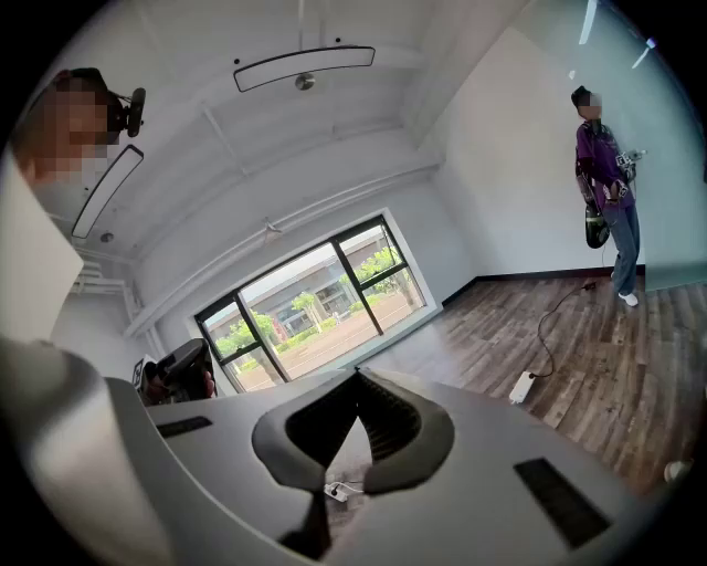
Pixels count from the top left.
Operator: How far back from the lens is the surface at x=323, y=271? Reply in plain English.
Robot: From the lens, the surface at x=323, y=271 is about 235.4 cm away.
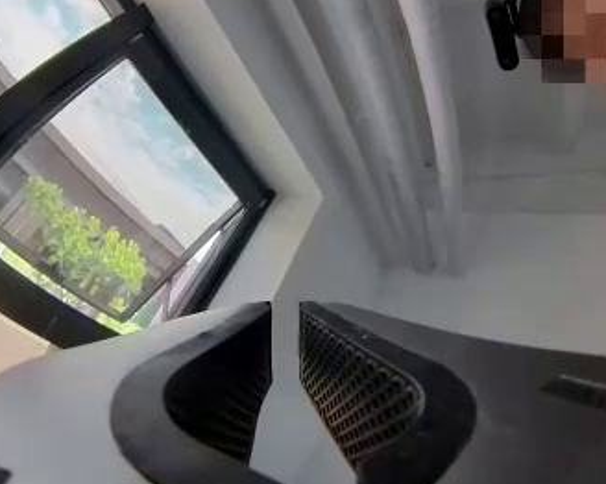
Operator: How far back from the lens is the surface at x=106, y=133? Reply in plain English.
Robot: From the lens, the surface at x=106, y=133 is about 68.4 cm away.
